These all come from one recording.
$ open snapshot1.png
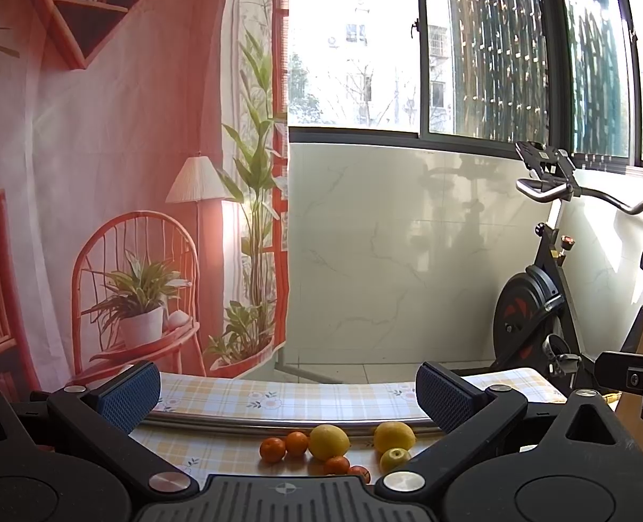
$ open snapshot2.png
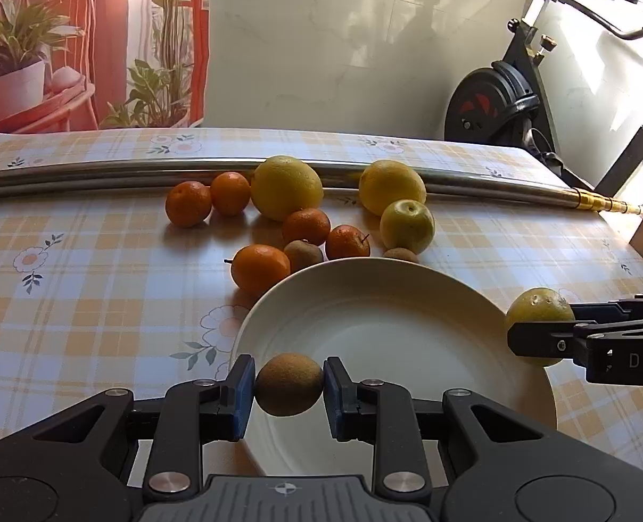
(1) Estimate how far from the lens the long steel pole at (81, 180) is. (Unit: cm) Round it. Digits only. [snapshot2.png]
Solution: 32
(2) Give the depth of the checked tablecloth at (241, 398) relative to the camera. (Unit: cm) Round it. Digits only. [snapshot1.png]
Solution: 69
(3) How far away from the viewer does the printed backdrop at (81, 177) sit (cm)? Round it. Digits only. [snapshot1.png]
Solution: 70
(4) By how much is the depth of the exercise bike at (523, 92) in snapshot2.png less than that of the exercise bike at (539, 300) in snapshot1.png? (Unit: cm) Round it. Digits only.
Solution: 26
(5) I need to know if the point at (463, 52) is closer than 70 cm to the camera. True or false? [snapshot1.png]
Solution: false
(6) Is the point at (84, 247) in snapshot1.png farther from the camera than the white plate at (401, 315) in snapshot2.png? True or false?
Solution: true
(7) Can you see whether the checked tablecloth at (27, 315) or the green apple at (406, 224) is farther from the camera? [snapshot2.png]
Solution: green apple
